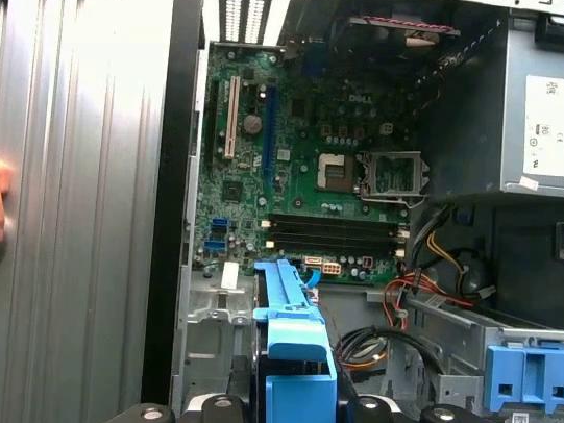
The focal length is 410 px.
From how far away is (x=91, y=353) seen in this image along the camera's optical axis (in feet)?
1.409

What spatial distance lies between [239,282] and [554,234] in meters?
0.284

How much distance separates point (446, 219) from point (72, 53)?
1.457 feet

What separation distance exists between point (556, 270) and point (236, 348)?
0.978ft

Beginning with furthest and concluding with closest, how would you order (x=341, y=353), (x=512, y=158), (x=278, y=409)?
(x=341, y=353)
(x=512, y=158)
(x=278, y=409)

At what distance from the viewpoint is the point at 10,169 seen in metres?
0.424

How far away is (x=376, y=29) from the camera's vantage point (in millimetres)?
324

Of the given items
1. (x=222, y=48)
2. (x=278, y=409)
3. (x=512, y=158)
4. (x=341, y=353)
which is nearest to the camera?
(x=278, y=409)

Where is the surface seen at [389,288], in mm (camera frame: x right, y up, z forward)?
(117, -84, 457)

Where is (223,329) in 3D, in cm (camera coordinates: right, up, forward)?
(-6.4, -12.9, 44.6)

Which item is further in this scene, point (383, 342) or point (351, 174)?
point (351, 174)

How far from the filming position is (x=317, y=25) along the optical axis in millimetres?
380

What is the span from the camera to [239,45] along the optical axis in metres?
0.424

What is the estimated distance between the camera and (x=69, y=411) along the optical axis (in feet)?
1.388

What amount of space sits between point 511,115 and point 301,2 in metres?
0.191

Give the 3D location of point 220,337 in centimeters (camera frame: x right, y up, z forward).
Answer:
(-6.7, -13.7, 44.5)

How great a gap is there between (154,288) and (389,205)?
0.280 m

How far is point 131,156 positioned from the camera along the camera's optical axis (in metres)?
0.441

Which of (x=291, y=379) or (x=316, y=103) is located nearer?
(x=291, y=379)

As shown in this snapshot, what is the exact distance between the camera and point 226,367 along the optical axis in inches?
17.54

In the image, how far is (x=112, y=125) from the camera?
43.9 cm

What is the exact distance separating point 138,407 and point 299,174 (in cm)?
36.1

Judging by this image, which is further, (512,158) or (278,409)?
(512,158)
